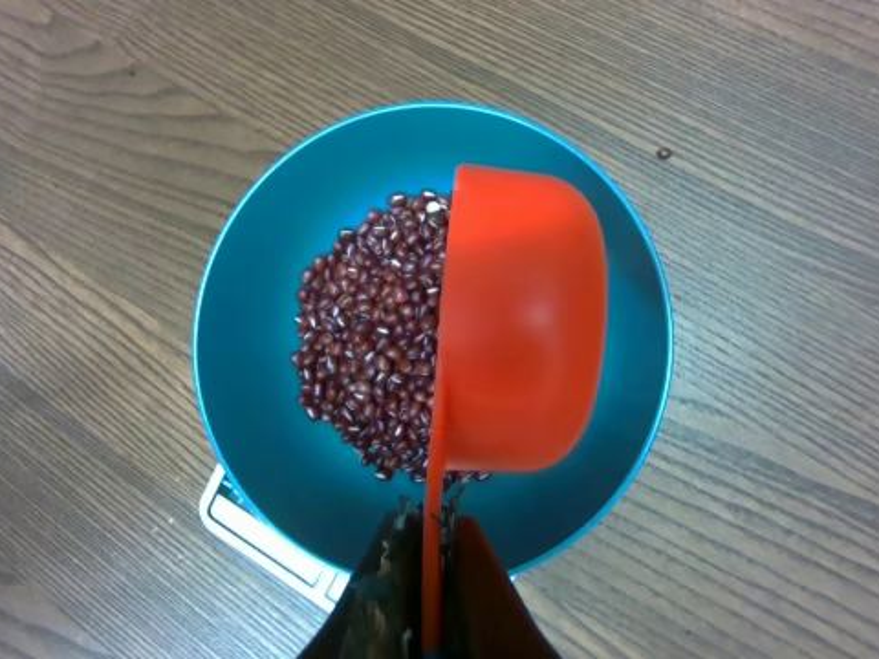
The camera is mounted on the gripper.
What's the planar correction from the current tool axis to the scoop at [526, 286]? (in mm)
It's 13 millimetres right and 37 millimetres up.
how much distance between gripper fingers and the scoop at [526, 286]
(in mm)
Roughly 44 millimetres.
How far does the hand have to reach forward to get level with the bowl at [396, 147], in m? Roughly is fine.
Estimated 0.16 metres.
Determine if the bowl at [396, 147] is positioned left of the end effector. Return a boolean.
True
